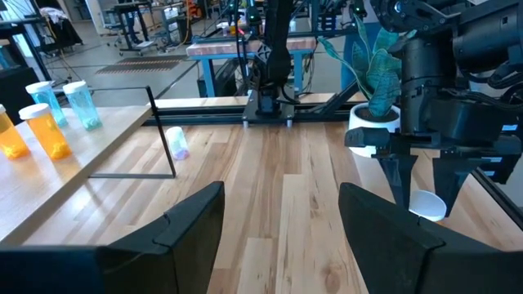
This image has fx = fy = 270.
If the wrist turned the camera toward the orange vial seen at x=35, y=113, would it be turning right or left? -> left
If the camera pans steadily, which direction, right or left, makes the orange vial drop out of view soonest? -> right
